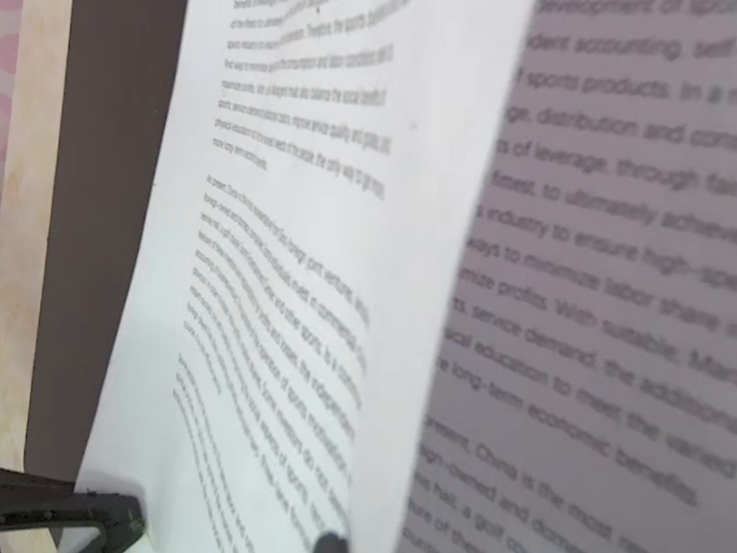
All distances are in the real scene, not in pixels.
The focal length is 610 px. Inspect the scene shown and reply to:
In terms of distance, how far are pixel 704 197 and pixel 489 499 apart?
0.219 feet

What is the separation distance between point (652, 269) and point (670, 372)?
0.050 feet

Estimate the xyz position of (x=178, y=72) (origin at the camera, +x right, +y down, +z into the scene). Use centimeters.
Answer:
(-7.5, -7.5, 23.2)

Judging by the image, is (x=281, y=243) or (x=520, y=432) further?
(x=281, y=243)

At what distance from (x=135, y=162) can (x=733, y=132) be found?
9.19 inches

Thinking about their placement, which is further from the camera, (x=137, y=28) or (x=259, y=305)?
(x=137, y=28)

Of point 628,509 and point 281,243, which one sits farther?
point 281,243

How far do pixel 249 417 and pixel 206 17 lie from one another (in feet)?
0.450

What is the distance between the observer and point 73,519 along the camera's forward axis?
23.0 centimetres

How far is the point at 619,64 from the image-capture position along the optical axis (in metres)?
0.104

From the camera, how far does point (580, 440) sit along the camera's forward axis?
4.40 inches

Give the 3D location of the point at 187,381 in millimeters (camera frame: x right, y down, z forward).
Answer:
(-63, 33, 211)

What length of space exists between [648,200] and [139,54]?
9.17 inches

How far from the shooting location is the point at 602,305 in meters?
0.108

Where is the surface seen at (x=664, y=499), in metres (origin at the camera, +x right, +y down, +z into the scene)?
(0.047, 0.033, 0.102)

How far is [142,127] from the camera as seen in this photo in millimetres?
258

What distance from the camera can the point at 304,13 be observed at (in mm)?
163

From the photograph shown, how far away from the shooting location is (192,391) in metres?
0.206

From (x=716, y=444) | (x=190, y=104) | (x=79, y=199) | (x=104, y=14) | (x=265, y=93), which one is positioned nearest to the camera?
(x=716, y=444)

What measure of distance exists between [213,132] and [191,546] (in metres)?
0.127

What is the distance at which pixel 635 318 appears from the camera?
4.09 inches

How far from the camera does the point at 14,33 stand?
1.671 ft

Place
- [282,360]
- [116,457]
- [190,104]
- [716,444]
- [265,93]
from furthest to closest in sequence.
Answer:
[116,457] → [190,104] → [265,93] → [282,360] → [716,444]
